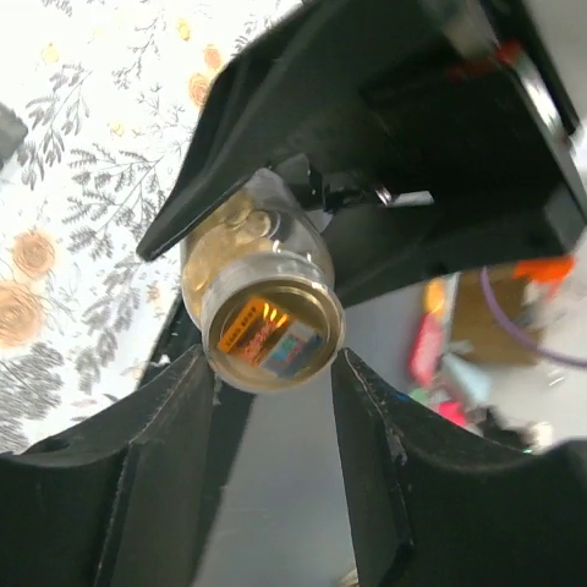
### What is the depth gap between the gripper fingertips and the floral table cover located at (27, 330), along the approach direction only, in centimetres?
~9.6 cm

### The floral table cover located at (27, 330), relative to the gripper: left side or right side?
Left

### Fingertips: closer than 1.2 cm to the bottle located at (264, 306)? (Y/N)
N

